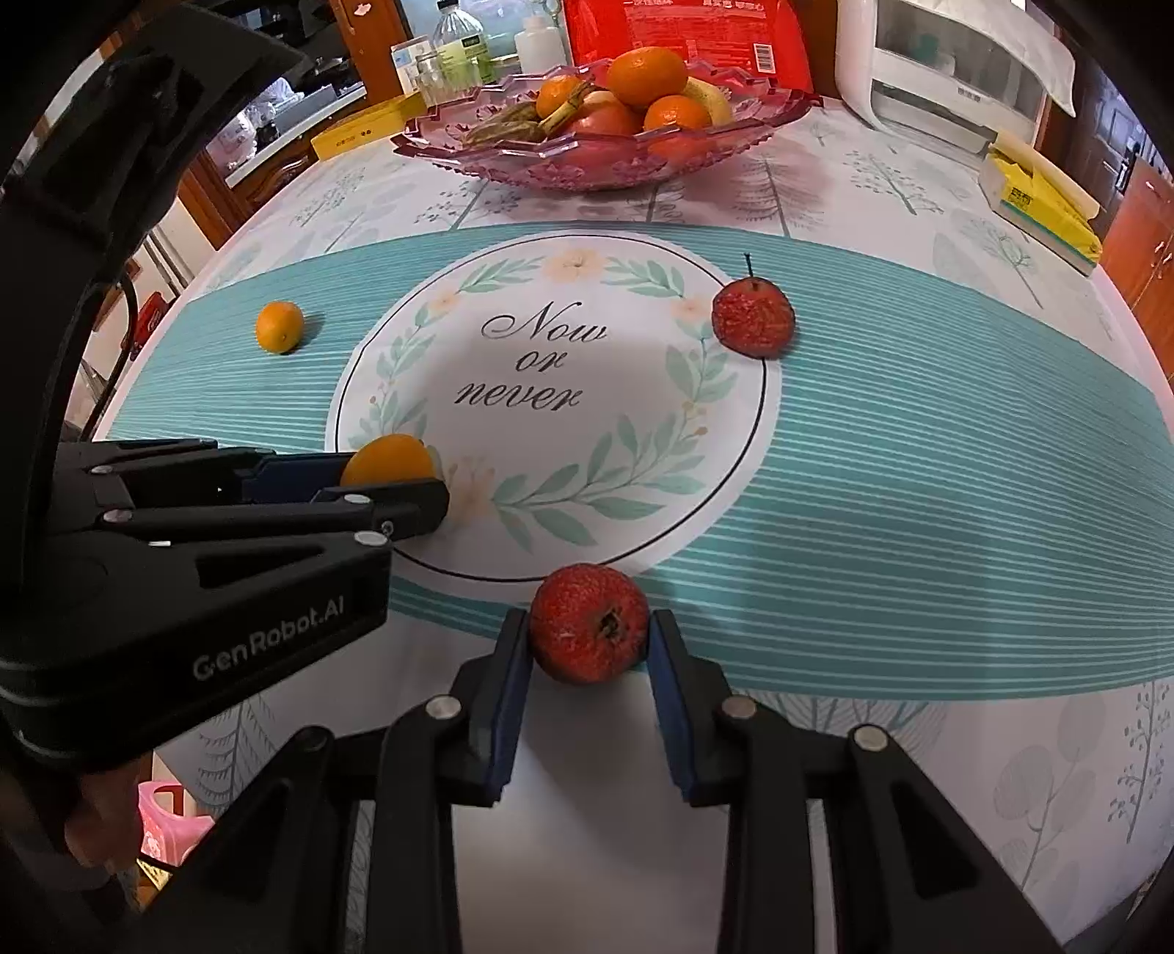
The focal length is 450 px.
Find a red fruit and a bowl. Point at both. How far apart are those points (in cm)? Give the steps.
Red fruit: pixel (588, 614), depth ≈ 10.6 cm
Bowl: pixel (577, 160), depth ≈ 16.3 cm
Difference across the image ≈ 18.7 cm
Depth difference = 16.3 − 10.6 = 5.7 cm
Distance = √(difference across the image² + depth difference²) = √(18.7² + 5.7²) = 19.5 cm
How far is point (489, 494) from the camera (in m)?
0.16
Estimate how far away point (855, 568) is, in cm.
12.7
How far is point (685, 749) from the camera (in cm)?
7.3
